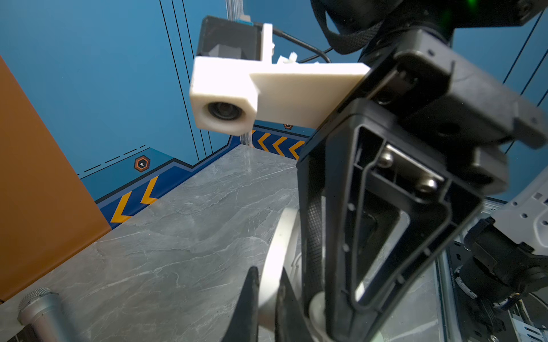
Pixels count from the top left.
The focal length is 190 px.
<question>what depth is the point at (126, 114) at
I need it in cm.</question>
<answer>roughly 49.8 cm</answer>
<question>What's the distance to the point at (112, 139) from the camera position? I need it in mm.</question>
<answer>roughly 485 mm</answer>
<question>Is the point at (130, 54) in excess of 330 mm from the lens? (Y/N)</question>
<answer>Y</answer>
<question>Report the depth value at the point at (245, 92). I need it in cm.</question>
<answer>roughly 8.7 cm</answer>
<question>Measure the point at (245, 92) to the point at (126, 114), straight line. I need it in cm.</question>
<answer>roughly 55.1 cm</answer>
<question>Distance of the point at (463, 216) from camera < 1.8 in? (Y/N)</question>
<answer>N</answer>
